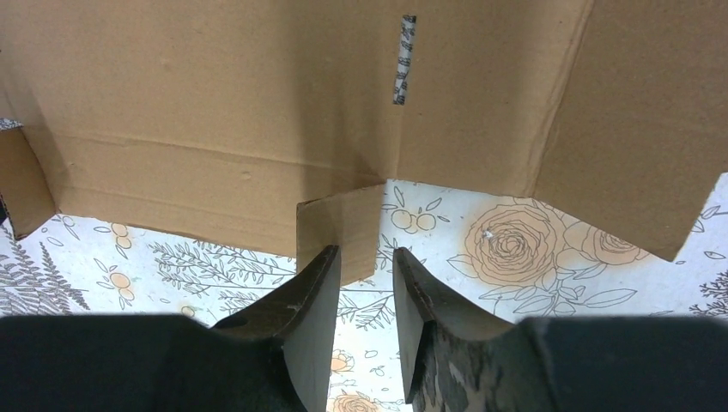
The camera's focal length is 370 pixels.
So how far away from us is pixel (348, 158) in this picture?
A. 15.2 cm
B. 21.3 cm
A
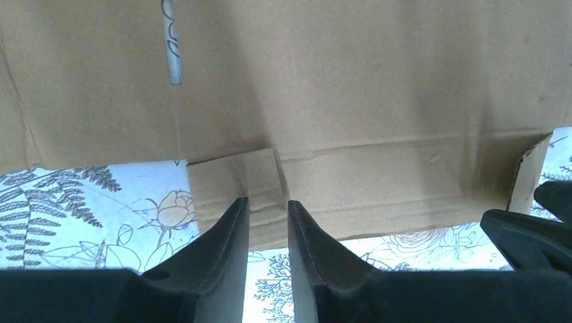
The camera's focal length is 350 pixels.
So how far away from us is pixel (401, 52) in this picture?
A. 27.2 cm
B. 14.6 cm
B
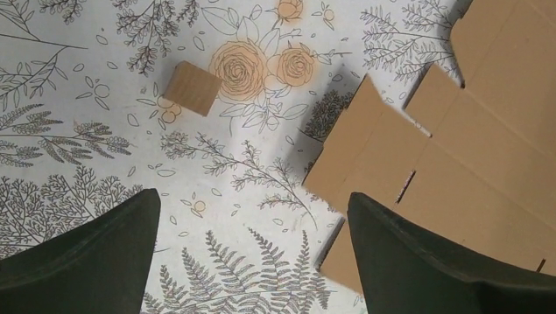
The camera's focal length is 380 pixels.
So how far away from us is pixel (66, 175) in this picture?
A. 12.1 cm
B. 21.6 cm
B
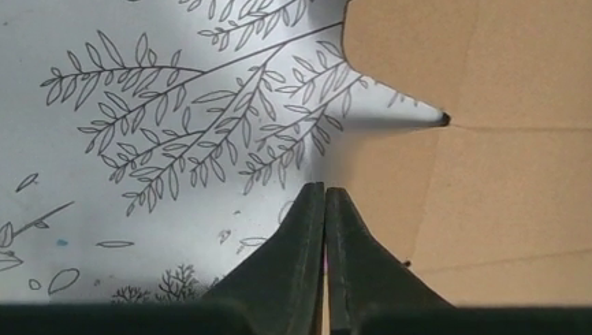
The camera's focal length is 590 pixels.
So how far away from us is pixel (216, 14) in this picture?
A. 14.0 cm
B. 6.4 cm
A
